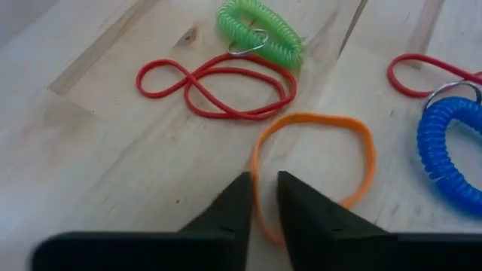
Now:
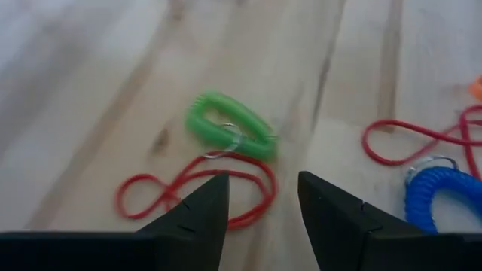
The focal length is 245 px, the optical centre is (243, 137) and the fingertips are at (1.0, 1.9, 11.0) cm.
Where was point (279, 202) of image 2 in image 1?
[295, 105]
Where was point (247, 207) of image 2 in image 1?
[263, 103]
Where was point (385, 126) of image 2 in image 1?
[415, 61]
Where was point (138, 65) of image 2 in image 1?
out of view
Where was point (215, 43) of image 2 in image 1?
out of view
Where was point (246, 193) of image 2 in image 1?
[265, 93]
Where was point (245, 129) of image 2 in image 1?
[273, 36]
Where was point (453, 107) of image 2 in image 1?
out of view
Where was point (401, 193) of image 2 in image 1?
[416, 122]
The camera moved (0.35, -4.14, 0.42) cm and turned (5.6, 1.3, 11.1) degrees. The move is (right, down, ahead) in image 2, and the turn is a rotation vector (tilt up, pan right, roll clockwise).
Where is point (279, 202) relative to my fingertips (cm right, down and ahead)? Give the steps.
Match in image 1: (295, 105)
Lens distortion: small
Without the rotation = (295, 105) rotated by (-5.6, -1.3, -11.1) degrees = (284, 120)
Disparity in y = 120 − 202 = -82 px
Pixels from centre = 120 − 137 = -17 px
Depth = (focal length × move down − pixels from centre × move ahead) ÷ disparity = (245 × (-4.14) − (-17) × 0.42) ÷ (-82) = (-1014.3 − (-7.14)) ÷ (-82) = -1007.16 ÷ (-82) = 12.3 cm
Right of the camera = (x − centre x) × depth ÷ focal length = (279 − 243) × 12.3 ÷ 245 = 1.8 cm
Down from the camera = (y − centre y) × depth ÷ focal length = (202 − 137) × 12.3 ÷ 245 = 3.3 cm
Offset = (right, down, depth) − fingertips = (1.8, 3.3, 12.3) − (1.0, 1.9, 11.0) = (0.8, 1.4, 1.3) cm
Would the fingertips close on that exact spot? maybe
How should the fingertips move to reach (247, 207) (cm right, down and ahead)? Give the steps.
Match in image 1: (263, 103)
Lens distortion: small
Without the rotation = (263, 103) rotated by (-5.6, -1.3, -11.1) degrees = (253, 124)
Disparity in y = 124 − 207 = -83 px
Pixels from centre = 124 − 137 = -13 px
Depth = (focal length × move down − pixels from centre × move ahead) ÷ disparity = (245 × (-4.14) − (-13) × 0.42) ÷ (-83) = (-1014.3 − (-5.46)) ÷ (-83) = -1008.84 ÷ (-83) = 12.2 cm
Right of the camera = (x − centre x) × depth ÷ focal length = (247 − 243) × 12.2 ÷ 245 = 0.2 cm
Down from the camera = (y − centre y) × depth ÷ focal length = (207 − 137) × 12.2 ÷ 245 = 3.5 cm
Offset = (right, down, depth) − fingertips = (0.2, 3.5, 12.2) − (1.0, 1.9, 11.0) = (-0.8, 1.6, 1.2) cm
Would the fingertips close on that exact spot? maybe
